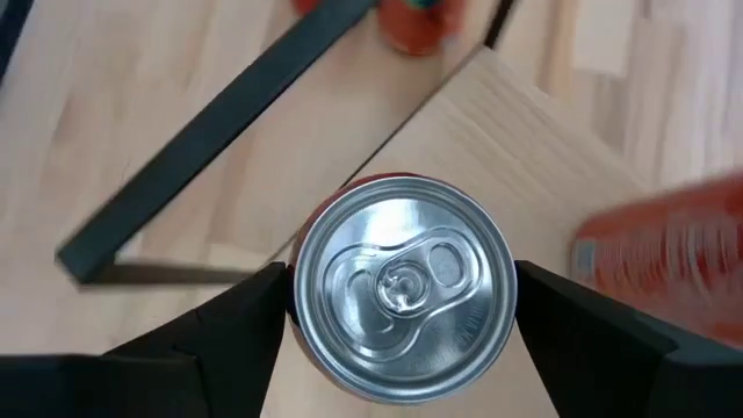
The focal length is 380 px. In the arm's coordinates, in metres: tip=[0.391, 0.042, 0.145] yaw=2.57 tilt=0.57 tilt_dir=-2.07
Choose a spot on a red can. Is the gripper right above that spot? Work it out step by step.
Red can: pixel (403, 285)
Spot straight below the gripper: (404, 274)
Error right in the image ≈ -0.001 m
Error up in the image ≈ -0.003 m
Image right, in the arm's axes = (cos(yaw), sin(yaw)) = (cos(2.57), sin(2.57)) = (-0.841, 0.541)
Image up, in the arm's axes = (-sin(yaw), cos(yaw)) = (-0.541, -0.841)
Move = error right × image right + error up × image up = -0.001 × (-0.841, 0.541) + (-0.003) × (-0.541, -0.841) = (0.002, 0.002) m
Goal = tip + move = (0.391, 0.042) + (0.002, 0.002) = (0.393, 0.044) m
Length of the move = √(0.002² + 0.002²) = 0.003 m
Lined up (within 0.02 m)? 0.003 < 0.02, so yes
